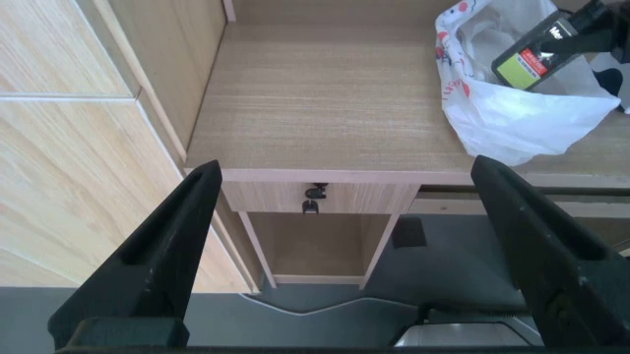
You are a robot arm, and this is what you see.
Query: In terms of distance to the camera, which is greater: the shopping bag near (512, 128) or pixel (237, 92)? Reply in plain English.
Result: Pixel (237, 92) is further away.
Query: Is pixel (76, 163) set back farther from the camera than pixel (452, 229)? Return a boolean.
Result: false
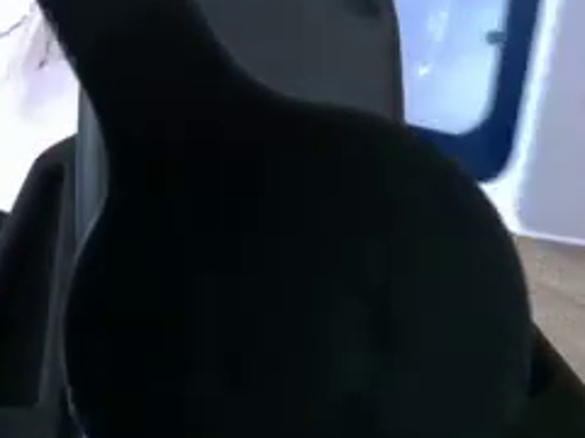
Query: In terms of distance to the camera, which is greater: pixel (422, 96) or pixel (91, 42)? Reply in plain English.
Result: Pixel (422, 96) is further away.
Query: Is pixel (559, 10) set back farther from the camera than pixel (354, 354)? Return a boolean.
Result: true
